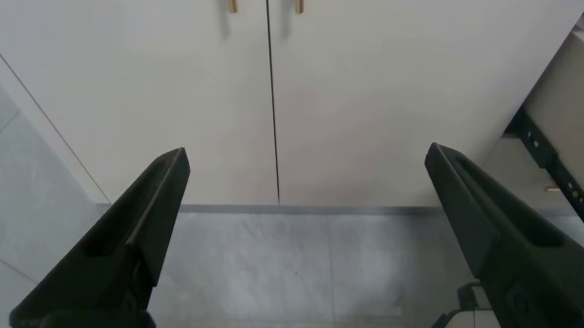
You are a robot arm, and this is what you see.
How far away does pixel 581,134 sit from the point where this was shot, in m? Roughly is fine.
It's roughly 0.45 m from the lens.

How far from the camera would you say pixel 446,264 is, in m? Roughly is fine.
Its depth is about 0.80 m.

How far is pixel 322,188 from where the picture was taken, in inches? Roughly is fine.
The camera is 29 in from pixel 322,188.

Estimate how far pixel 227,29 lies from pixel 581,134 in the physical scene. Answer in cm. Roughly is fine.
It's about 52 cm.

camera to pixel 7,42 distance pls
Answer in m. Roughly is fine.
Its depth is about 0.45 m.

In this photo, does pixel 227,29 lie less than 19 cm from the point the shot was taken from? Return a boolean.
False

